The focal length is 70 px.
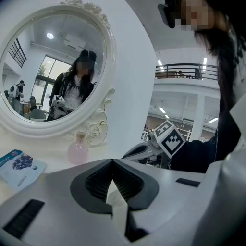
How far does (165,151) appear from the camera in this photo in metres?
0.168

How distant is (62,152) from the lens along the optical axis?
0.688ft

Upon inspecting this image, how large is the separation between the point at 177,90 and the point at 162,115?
2394 millimetres

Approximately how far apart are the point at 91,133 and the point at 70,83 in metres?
0.239

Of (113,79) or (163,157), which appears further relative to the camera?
(113,79)

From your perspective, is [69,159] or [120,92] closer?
[69,159]

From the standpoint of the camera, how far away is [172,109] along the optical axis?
378.7 centimetres

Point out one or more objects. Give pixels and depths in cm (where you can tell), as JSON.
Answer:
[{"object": "round pink bottle", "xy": [77, 150], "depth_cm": 20.5}, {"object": "blue-and-white packet", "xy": [17, 165]}, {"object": "ornate white oval mirror", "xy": [52, 67]}]

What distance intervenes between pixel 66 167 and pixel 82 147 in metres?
0.085

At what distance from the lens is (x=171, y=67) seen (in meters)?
2.360

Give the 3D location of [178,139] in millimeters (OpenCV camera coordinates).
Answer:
(142, 42, 165)

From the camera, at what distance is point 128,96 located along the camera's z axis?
0.491 meters

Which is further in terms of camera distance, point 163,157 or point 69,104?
point 69,104

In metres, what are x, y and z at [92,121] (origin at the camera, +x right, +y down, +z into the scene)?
(-0.139, -0.008, 0.312)

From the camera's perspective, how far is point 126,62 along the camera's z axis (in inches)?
15.24

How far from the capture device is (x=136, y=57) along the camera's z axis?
1.496 feet

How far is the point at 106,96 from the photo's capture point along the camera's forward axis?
13.08 inches

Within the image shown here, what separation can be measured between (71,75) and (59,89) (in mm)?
72
